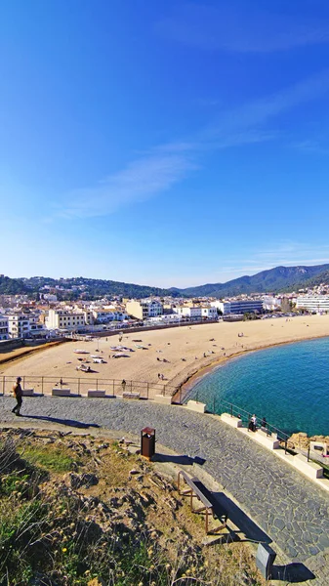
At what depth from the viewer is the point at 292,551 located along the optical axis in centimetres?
601

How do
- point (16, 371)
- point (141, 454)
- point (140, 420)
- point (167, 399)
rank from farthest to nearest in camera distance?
point (16, 371) → point (167, 399) → point (140, 420) → point (141, 454)

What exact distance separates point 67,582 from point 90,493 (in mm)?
2838

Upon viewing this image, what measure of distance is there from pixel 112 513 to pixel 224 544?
2.21 metres

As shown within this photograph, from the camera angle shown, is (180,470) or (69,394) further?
(69,394)

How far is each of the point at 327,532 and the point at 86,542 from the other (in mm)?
5105

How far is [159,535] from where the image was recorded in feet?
18.3

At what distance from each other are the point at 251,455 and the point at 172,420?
348cm

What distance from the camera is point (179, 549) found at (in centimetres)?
524

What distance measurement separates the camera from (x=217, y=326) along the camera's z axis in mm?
78500

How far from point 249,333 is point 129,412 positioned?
56.7 meters

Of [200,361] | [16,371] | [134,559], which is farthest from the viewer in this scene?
[200,361]

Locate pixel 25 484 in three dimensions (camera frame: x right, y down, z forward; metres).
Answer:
(-2.51, 3.47, 5.64)

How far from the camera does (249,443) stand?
1043cm

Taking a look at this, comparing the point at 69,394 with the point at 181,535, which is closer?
the point at 181,535

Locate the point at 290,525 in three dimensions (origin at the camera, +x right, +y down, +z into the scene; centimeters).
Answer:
(268, 496, 664)

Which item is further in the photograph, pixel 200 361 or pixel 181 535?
pixel 200 361

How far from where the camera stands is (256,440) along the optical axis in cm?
1068

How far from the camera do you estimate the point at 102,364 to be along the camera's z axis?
120ft

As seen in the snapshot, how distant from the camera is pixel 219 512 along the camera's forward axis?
680cm

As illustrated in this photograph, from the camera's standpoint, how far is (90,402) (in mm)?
14172

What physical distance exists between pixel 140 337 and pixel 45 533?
55.3 meters

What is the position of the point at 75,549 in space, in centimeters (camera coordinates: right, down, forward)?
(-125, 360, 438)
